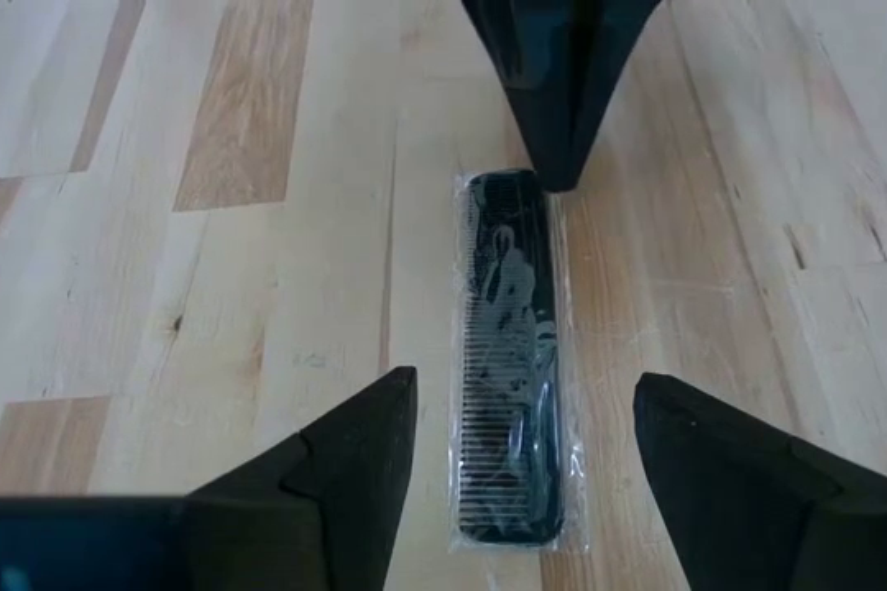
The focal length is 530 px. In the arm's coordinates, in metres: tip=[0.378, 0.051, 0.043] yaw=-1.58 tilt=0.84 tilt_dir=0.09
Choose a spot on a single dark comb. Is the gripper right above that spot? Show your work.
Single dark comb: at (510, 355)
Where the gripper would land: (530, 444)
Error right in the image ≈ -0.006 m
Error up in the image ≈ 0.028 m
Image right, in the arm's axes = (cos(yaw), sin(yaw)) = (cos(-1.58), sin(-1.58)) = (-0.009, -1.000)
Image up, in the arm's axes = (-sin(yaw), cos(yaw)) = (1.000, -0.009)
Move = error right × image right + error up × image up = -0.006 × (-0.009, -1.000) + 0.028 × (1.000, -0.009) = (0.028, 0.006) m
New position = tip + move = (0.378, 0.051) + (0.028, 0.006) = (0.406, 0.057) m
Distance to move = √(0.028² + 0.006²) = 0.029 m
Lined up (within 0.02 m)? 0.029 ≥ 0.02, so no
